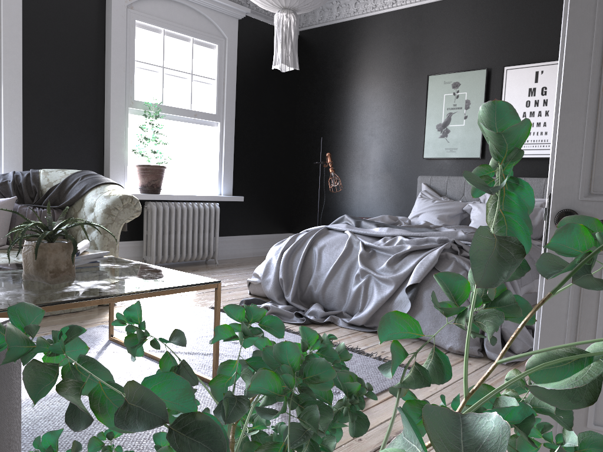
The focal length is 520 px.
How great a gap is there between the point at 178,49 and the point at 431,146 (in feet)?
11.3

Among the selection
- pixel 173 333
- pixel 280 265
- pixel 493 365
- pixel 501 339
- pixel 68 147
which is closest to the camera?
pixel 493 365

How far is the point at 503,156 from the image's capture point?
29 centimetres

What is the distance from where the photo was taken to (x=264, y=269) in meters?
4.75

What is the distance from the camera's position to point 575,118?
1.76 metres

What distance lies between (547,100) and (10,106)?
5.62 metres

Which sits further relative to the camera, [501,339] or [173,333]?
[501,339]

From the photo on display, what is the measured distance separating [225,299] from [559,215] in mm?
3503

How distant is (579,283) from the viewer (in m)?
0.28

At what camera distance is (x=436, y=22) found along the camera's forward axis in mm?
6699

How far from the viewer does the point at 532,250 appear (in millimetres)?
4916

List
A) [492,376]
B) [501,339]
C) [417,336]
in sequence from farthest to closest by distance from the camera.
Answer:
[501,339]
[492,376]
[417,336]

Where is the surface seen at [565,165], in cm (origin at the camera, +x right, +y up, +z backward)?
(90, 24, -178)

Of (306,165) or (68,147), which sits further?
(306,165)

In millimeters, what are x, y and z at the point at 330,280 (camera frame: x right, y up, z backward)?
(242, -366, -4337)

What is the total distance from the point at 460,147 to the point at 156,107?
12.3 ft

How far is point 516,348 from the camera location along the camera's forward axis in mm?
3549

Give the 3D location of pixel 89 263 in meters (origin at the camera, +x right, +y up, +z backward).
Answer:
(-1.18, -0.15, -2.91)

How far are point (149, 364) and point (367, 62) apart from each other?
574cm

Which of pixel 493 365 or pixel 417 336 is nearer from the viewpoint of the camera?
pixel 493 365

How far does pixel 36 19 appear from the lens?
5320 mm

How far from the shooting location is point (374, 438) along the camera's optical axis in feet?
7.37

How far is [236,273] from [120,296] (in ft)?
13.3
